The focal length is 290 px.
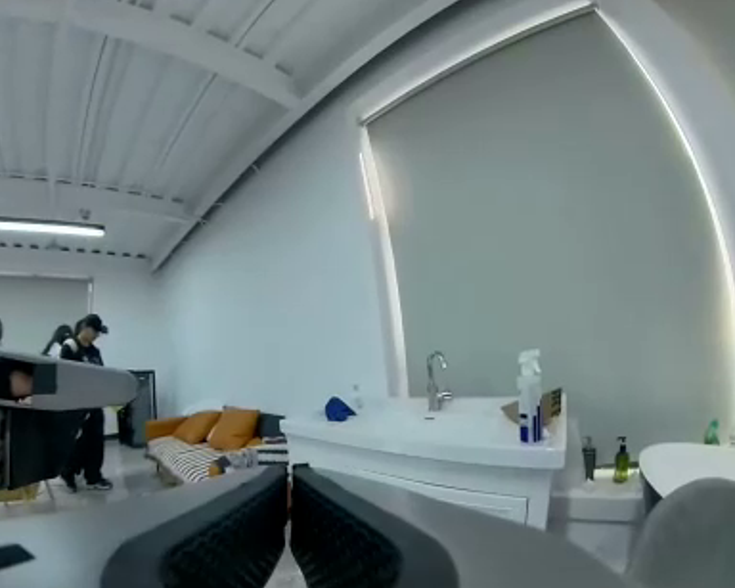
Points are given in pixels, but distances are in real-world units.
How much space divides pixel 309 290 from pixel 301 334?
296mm

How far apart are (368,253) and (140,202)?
2.56m

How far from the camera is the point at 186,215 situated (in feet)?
9.02

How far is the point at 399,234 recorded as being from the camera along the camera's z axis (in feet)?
5.54

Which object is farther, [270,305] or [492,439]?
[270,305]

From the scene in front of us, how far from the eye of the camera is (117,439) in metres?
2.60

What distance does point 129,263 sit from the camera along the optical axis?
133.52 inches

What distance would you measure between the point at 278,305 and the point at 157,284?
310.7 centimetres

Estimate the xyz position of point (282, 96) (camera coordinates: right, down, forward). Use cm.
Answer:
(-49.1, -132.3, 166.8)

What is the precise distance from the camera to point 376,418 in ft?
3.98

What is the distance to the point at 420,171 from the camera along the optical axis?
1634mm

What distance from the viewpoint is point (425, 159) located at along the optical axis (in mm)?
1615

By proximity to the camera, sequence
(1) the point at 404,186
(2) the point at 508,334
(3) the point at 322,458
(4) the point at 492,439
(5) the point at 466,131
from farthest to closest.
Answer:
(1) the point at 404,186 > (5) the point at 466,131 > (2) the point at 508,334 > (3) the point at 322,458 > (4) the point at 492,439

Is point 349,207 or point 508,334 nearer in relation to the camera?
point 508,334

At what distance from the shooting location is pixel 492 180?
4.612ft

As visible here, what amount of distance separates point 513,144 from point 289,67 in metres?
1.47

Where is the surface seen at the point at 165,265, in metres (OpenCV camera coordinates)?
(-2.972, -0.503, 3.585)

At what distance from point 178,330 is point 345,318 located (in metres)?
2.71

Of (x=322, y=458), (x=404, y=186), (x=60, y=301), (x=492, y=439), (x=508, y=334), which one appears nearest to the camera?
(x=492, y=439)

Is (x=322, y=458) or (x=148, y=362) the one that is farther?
(x=148, y=362)

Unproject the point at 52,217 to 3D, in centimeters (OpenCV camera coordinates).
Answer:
(-336.1, -99.7, 193.6)

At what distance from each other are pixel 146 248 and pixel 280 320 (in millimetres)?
3177

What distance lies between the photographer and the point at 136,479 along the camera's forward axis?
1.68m
